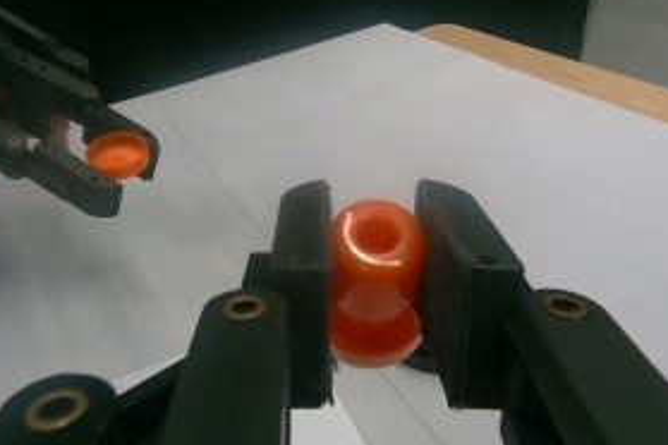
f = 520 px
Query: Depth of the orange bottle at x=360, y=336 from the viewer? Round it.
Result: roughly 9 centimeters
Query: width check, the orange nozzle at x=118, y=151 vs 6.4 centimeters: is it wider
Answer yes or no.
Result: no
